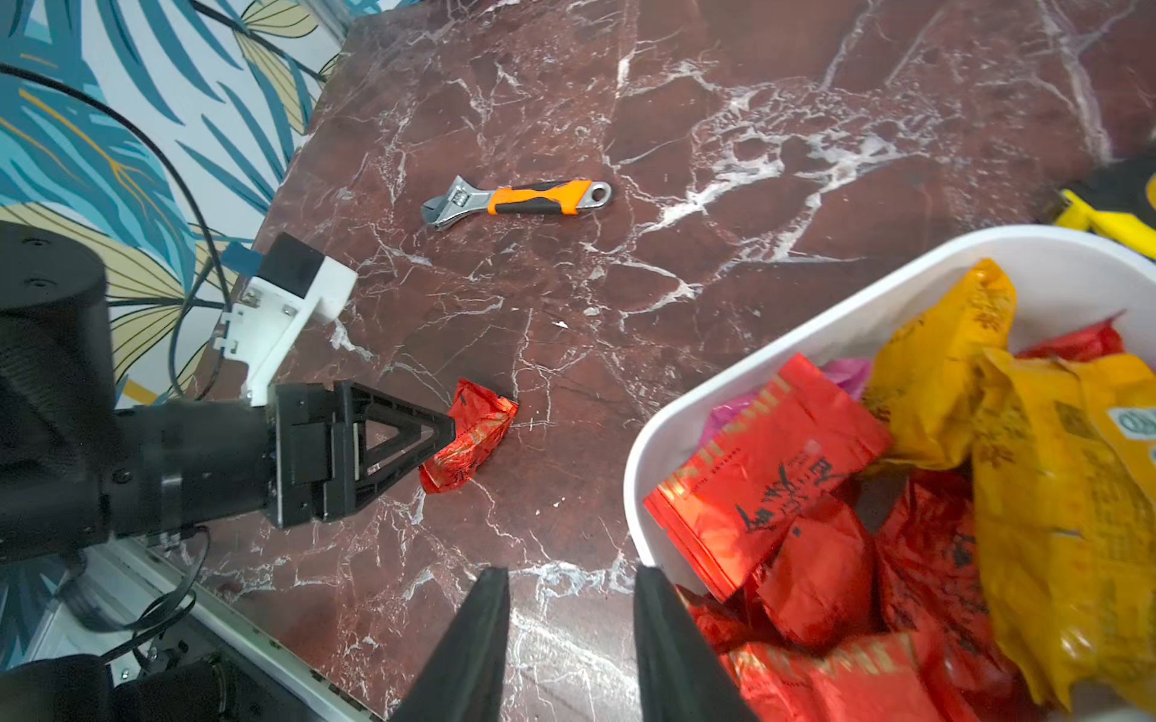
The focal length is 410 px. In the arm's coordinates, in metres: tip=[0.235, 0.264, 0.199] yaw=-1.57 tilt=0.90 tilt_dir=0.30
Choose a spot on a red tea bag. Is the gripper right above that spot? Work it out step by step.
Red tea bag: pixel (804, 437)
Going straight down, the gripper lands at: (672, 552)
Offset right in the picture ≈ 0.075 m
Offset up in the picture ≈ 0.051 m
Picture right, in the arm's axes = (cos(yaw), sin(yaw)) = (cos(-1.57), sin(-1.57)) = (0.001, -1.000)
Picture up, in the arm's axes = (-sin(yaw), cos(yaw)) = (1.000, 0.001)
Move = offset right × picture right + offset up × picture up = 0.075 × (0.001, -1.000) + 0.051 × (1.000, 0.001) = (0.051, -0.075) m
Target = tip + move = (0.235, 0.264) + (0.051, -0.075) = (0.286, 0.189) m
Length of the move = √(0.051² + (-0.075)²) = 0.091 m
Lined up (within 0.02 m)? 0.091 ≥ 0.02, so no
